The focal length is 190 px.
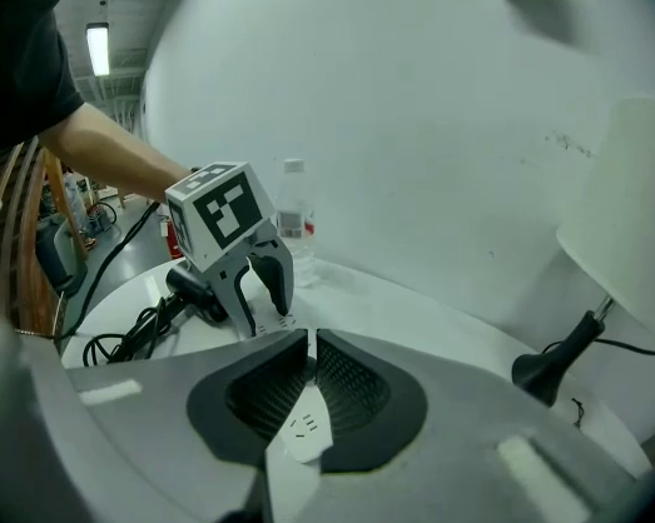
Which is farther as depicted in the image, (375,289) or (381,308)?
(375,289)

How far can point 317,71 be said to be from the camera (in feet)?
0.869

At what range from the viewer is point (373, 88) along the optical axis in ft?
0.770

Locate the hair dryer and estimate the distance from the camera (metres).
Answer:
(188, 288), 0.248 metres

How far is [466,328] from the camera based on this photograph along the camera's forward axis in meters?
0.280

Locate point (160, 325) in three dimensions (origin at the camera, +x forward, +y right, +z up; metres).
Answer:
(0.220, -0.244, -0.104)

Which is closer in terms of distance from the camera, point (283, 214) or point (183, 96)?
point (283, 214)

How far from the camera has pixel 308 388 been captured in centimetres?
18.4

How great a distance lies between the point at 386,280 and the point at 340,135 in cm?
30.2

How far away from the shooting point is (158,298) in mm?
291

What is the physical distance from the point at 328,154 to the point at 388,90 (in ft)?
0.532

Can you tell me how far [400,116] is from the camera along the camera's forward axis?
0.786ft

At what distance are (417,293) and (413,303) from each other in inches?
1.24

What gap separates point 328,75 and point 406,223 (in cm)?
31.6

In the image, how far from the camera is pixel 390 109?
0.241m

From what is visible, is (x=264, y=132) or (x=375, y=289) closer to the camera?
(x=375, y=289)

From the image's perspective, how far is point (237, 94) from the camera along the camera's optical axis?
0.407 metres

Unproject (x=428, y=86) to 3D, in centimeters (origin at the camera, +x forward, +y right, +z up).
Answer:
(19.3, 15.5, 24.9)
